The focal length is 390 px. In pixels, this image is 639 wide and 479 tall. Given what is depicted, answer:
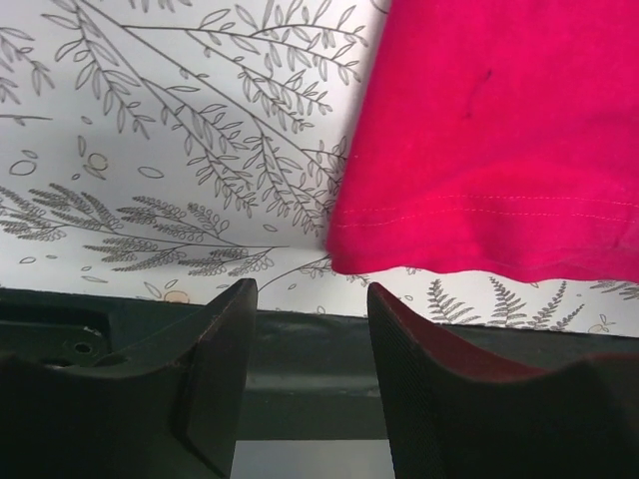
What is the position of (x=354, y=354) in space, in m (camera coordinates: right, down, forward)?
(0.024, 0.061, 0.212)

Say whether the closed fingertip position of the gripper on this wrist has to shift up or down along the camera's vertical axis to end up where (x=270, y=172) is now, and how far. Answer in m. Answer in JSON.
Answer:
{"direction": "up", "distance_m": 0.043}

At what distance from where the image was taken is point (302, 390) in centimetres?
22.7

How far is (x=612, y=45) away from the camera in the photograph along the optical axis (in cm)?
12.0

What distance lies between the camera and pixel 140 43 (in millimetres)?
108

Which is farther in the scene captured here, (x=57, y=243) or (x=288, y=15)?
(x=57, y=243)

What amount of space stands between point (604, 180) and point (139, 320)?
0.202 m

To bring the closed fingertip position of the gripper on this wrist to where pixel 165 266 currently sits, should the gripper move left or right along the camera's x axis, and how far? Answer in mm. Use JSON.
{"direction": "left", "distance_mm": 58}

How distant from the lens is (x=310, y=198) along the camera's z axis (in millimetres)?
147

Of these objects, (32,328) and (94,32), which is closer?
(94,32)

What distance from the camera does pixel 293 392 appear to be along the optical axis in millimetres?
227

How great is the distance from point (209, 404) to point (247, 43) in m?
0.097

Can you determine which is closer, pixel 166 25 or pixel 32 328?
pixel 166 25

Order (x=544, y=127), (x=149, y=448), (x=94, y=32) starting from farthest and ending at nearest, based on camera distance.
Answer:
(x=544, y=127) > (x=94, y=32) > (x=149, y=448)

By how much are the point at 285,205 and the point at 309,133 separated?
2.9 cm

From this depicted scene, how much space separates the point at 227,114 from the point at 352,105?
0.041 meters

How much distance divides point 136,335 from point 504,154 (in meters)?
0.175

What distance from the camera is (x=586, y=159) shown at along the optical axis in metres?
0.143

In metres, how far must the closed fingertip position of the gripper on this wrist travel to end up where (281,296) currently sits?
0.031

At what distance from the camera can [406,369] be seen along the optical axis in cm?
8.5

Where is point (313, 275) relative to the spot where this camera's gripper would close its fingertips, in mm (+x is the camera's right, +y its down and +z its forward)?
(2, -4, 22)

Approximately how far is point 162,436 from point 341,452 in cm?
25.8

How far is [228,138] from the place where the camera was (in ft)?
0.422

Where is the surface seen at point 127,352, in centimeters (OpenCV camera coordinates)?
(-3.8, 2.3, 8.1)

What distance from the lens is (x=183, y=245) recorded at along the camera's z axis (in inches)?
6.01

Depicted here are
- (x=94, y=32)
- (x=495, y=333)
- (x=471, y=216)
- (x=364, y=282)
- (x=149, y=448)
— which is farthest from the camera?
(x=495, y=333)

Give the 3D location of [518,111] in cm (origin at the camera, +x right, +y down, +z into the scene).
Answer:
(6.9, -4.4, 13.0)
